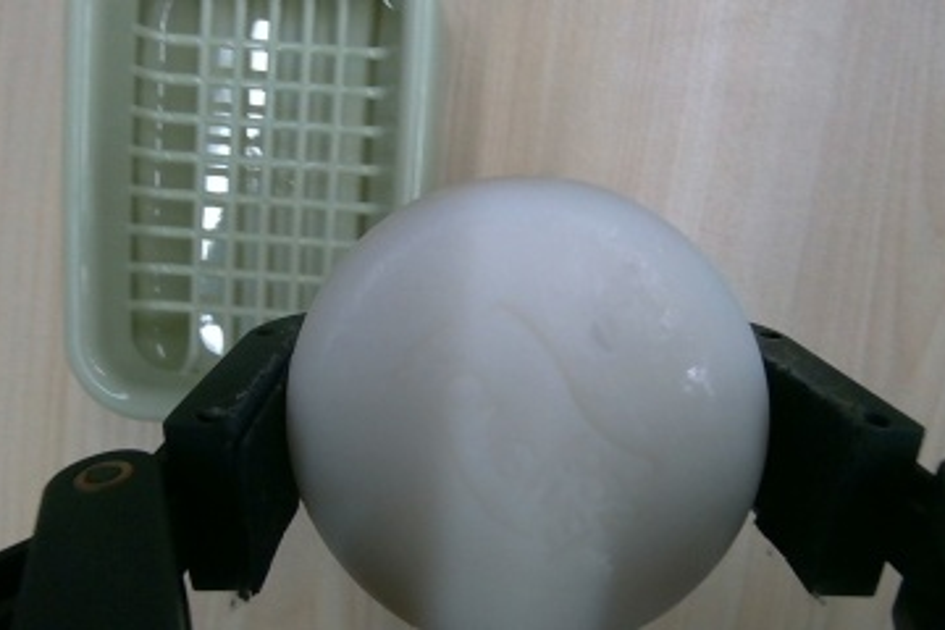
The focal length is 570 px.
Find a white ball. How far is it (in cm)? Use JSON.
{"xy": [531, 397], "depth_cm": 6.7}
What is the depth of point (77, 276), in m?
0.134
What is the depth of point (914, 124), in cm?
15.8
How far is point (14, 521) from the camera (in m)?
0.175
